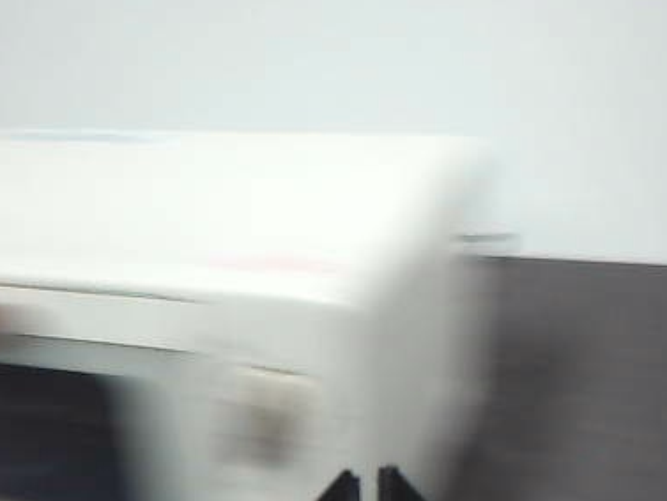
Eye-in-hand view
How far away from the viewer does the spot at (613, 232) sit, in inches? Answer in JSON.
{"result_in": 28.8}
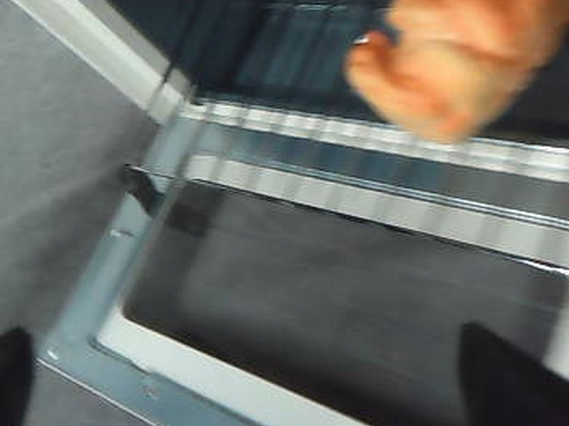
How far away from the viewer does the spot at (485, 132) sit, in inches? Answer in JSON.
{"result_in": 13.0}
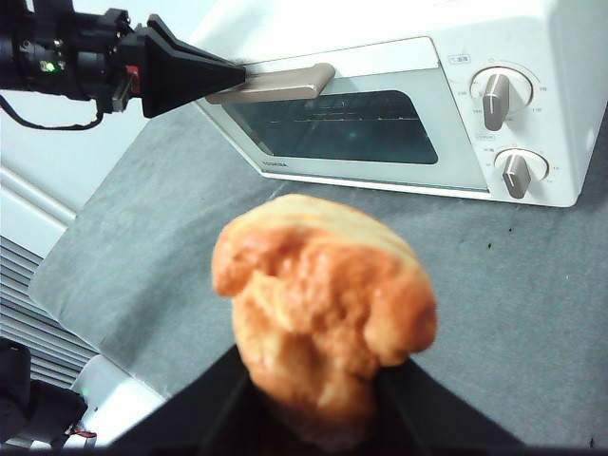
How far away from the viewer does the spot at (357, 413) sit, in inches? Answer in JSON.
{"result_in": 3.3}
